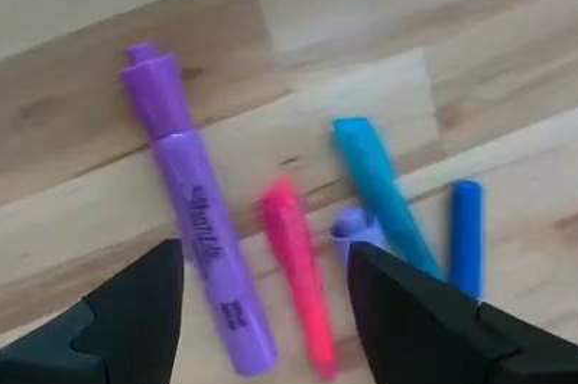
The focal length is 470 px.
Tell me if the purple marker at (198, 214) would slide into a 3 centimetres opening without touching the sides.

yes

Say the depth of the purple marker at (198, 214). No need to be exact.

That's 16 centimetres.

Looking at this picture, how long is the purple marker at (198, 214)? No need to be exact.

Roughly 12 centimetres.

